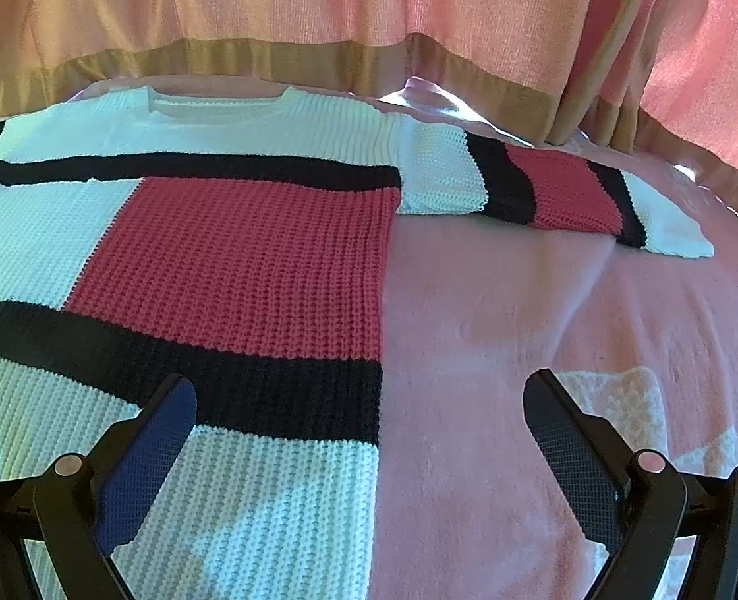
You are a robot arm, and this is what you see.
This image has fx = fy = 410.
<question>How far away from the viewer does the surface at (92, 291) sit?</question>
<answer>About 0.239 m.</answer>
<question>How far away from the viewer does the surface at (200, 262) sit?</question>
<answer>About 0.271 m.</answer>
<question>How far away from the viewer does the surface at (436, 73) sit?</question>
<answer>About 0.490 m.</answer>
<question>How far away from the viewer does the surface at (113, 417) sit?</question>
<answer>About 0.189 m.</answer>
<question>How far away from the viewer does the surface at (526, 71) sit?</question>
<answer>About 0.406 m.</answer>
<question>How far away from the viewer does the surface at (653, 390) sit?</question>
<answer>About 0.252 m.</answer>
